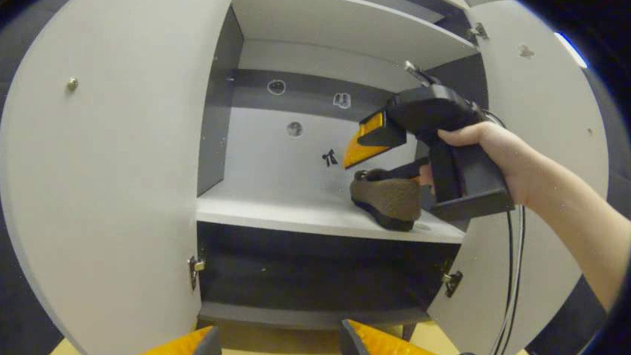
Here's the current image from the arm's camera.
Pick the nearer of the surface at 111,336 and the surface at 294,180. The surface at 111,336
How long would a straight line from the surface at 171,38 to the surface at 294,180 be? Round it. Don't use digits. Forty-three centimetres
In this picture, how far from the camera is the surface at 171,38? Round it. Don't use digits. Fourteen centimetres
